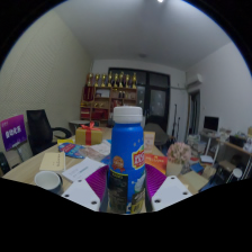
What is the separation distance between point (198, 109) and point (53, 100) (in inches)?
166.87

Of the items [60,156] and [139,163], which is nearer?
[139,163]

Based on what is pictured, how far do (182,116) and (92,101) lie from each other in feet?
10.932

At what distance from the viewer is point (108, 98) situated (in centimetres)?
313.0

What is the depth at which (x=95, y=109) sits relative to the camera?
314.8cm

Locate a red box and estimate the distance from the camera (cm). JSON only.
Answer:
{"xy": [88, 134], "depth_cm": 62.8}

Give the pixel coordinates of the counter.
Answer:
(29, 163)

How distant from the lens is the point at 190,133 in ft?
10.721

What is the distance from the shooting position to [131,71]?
10.382ft

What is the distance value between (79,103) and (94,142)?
8.922 feet

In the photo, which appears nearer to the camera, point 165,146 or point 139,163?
point 139,163

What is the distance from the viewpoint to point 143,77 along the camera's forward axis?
3198 mm

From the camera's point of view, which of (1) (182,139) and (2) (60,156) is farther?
(1) (182,139)

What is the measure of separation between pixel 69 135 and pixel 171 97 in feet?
11.219

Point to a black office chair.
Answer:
(42, 129)

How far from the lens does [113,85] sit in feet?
10.031

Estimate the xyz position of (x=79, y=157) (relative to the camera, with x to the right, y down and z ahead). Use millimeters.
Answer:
(-239, 165, 437)

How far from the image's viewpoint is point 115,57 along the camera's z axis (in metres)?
2.924

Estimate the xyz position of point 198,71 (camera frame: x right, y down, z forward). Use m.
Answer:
(2.377, -1.785, 2.162)

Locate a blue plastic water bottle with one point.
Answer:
(127, 157)

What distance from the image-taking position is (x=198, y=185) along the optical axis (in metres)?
0.566
